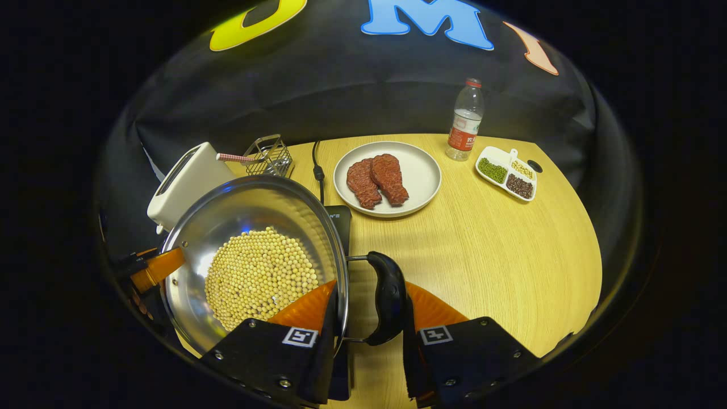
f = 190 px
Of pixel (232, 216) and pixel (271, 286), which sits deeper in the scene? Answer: The more distant is pixel (232, 216).
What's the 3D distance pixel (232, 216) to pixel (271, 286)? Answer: That's roughly 12.0 cm.
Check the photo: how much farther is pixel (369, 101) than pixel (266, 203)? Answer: Pixel (369, 101) is farther by 19.2 cm.
